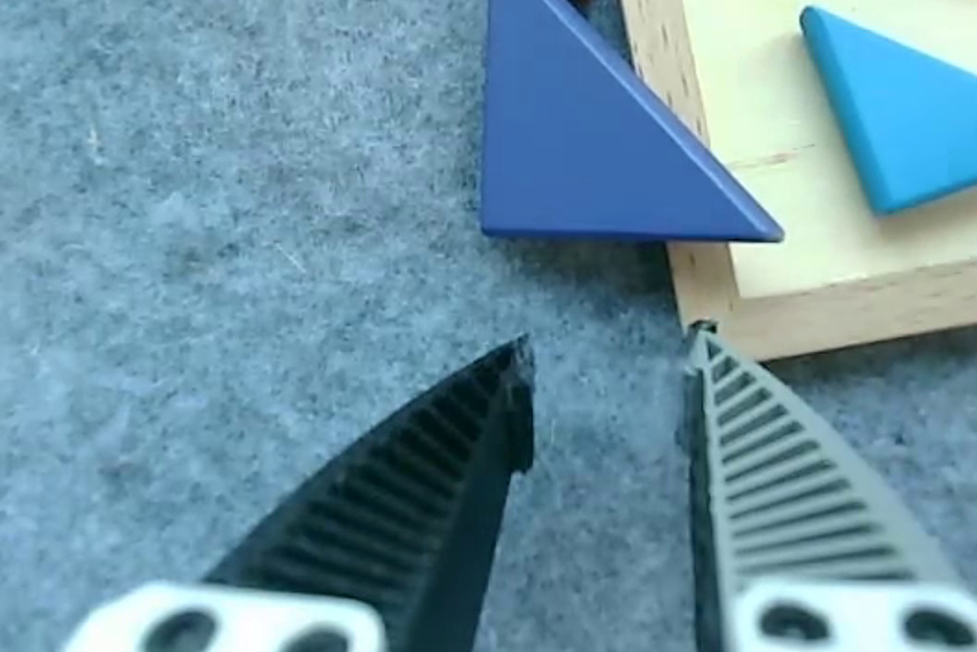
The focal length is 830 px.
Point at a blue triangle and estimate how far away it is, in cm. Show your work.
Position in the image: (935, 130)
Endpoints: (897, 210), (958, 67)
Size in the image = √((958 − 897)² + (210 − 67)²) = 155 px
Real size ≈ 2.3 cm
Distance from the camera = focal length × real size / size in the image = 830 × 2.3 / 155 = 12.3 cm
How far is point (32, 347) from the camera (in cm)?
14.4
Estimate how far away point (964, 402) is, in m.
0.129
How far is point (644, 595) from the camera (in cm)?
13.0
